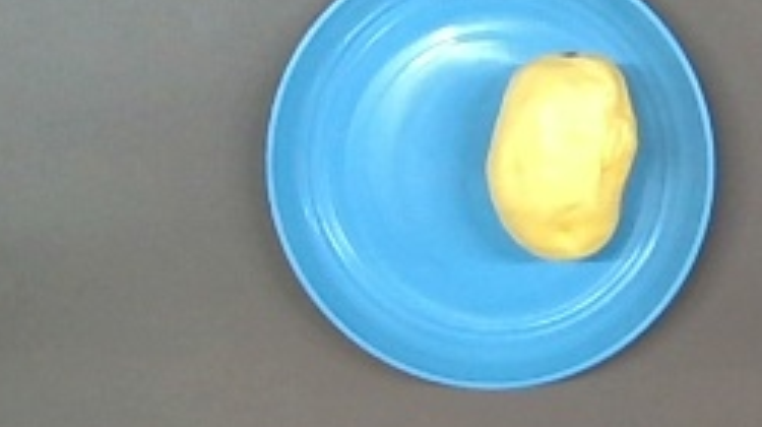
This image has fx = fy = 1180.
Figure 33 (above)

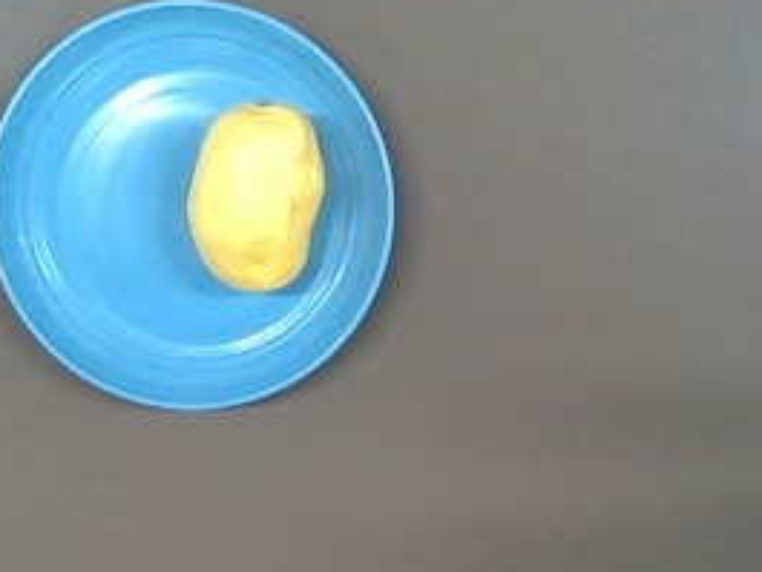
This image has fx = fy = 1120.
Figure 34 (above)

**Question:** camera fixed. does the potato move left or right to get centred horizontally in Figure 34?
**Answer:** right

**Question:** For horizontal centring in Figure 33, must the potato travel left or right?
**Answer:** left

